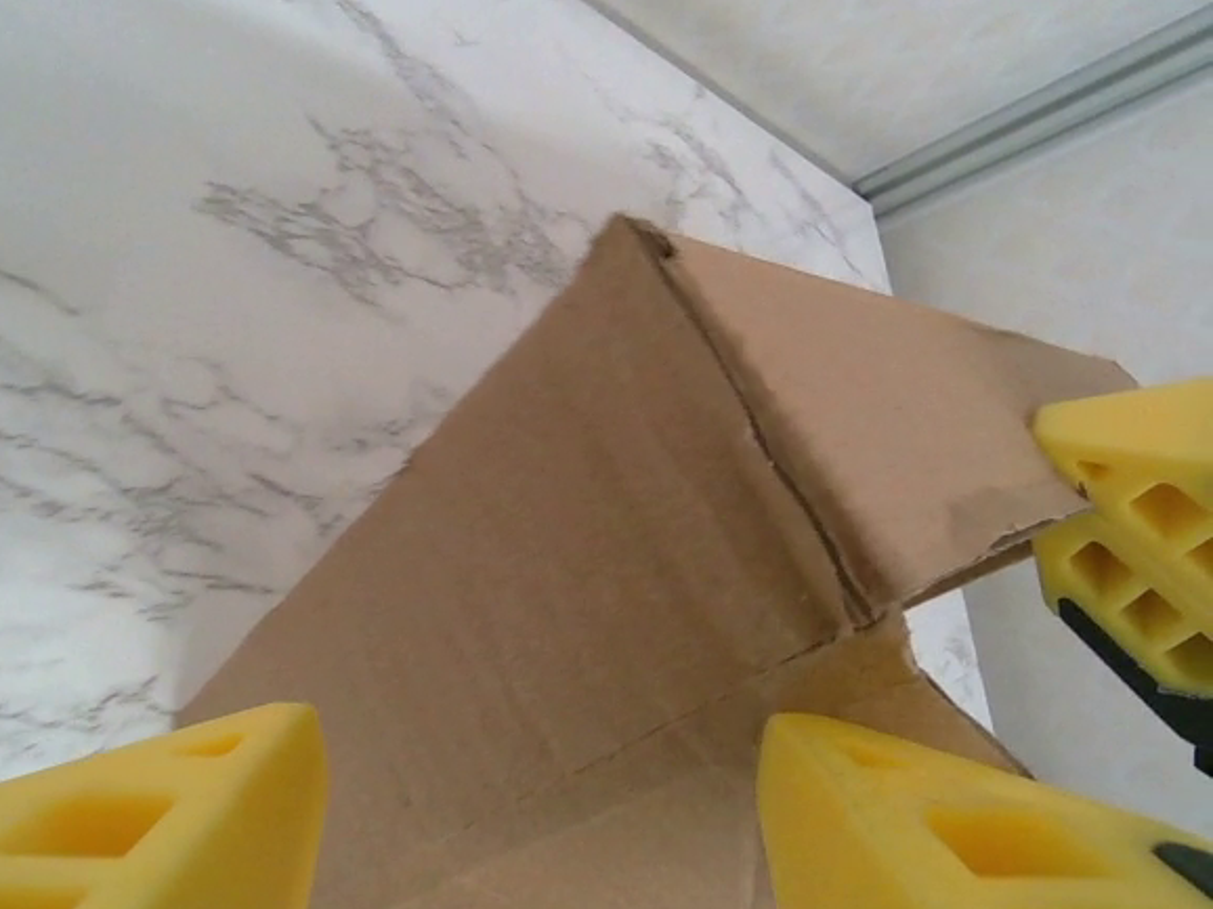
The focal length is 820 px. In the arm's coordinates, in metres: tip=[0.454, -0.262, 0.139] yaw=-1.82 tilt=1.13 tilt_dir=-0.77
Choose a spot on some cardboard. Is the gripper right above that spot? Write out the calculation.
Cardboard: at (664, 534)
Where the gripper would land: (127, 775)
Gap right in the image ≈ -0.001 m
Gap up in the image ≈ 0.023 m
Image right, in the arm's axes = (cos(yaw), sin(yaw)) = (cos(-1.82), sin(-1.82)) = (-0.247, -0.969)
Image up, in the arm's axes = (-sin(yaw), cos(yaw)) = (0.969, -0.247)
Move = gap right * image right + gap up * image up = -0.001 * (-0.247, -0.969) + 0.023 * (0.969, -0.247) = (0.023, -0.005) m
Goal = tip + move = (0.454, -0.262) + (0.023, -0.005) = (0.477, -0.267) m
Distance to move = sqrt(0.023^2 + (-0.005)^2) = 0.024 m
Lined up (within 0.02 m)? 0.024 >= 0.02, so no
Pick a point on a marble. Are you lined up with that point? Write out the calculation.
Marble: at (202, 246)
Where the gripper would land: (127, 775)
Gap right in the image ≈ -0.008 m (as if seen from straight overhead; perspective puts the point's pixel right of the landing spot)
Gap up in the image ≈ 0.134 m
Image right, in the arm's axes = (cos(yaw), sin(yaw)) = (cos(-1.82), sin(-1.82)) = (-0.247, -0.969)
Image up, in the arm's axes = (-sin(yaw), cos(yaw)) = (0.969, -0.247)
Move = gap right * image right + gap up * image up = -0.008 * (-0.247, -0.969) + 0.134 * (0.969, -0.247) = (0.132, -0.025) m
Goal = tip + move = (0.454, -0.262) + (0.132, -0.025) = (0.586, -0.287) m
Distance to move = sqrt(0.132^2 + (-0.025)^2) = 0.134 m
Lined up (within 0.02 m)? 0.134 >= 0.02, so no
